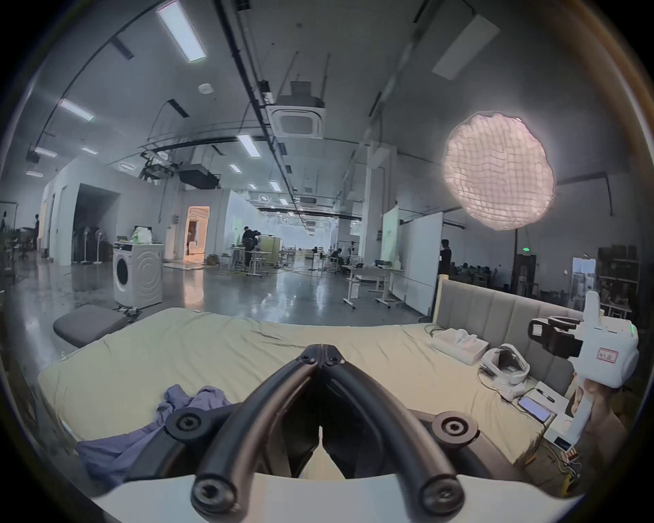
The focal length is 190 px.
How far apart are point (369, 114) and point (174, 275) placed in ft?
22.470

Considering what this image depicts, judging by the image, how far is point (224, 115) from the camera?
401.9 centimetres

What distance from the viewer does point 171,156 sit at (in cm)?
472.3

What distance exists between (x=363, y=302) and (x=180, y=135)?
7932 mm

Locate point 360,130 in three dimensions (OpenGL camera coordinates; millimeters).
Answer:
(1048, 4215, -5195)

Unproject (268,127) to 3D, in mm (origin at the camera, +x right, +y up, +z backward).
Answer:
(-1402, 3233, -3762)

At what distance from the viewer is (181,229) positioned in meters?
6.034

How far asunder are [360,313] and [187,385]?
2.828 m

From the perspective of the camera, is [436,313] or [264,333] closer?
[264,333]

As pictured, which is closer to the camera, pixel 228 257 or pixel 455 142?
pixel 455 142

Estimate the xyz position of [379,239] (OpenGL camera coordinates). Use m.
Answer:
(1.733, 0.741, -6.198)

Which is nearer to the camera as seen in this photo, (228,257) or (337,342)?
(337,342)

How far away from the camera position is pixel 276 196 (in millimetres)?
7443

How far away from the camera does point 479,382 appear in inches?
21.06

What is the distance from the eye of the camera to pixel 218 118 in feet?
13.449

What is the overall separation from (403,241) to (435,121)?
12.187ft

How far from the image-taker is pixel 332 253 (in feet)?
23.776

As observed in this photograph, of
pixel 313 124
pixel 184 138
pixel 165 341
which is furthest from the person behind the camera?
pixel 184 138

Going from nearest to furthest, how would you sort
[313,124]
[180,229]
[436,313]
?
[436,313] < [313,124] < [180,229]

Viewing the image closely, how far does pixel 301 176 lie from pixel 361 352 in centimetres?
823.1

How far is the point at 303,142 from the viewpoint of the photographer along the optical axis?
6.202 metres

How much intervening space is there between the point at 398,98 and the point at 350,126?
6.232 ft

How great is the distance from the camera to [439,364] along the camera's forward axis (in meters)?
0.729
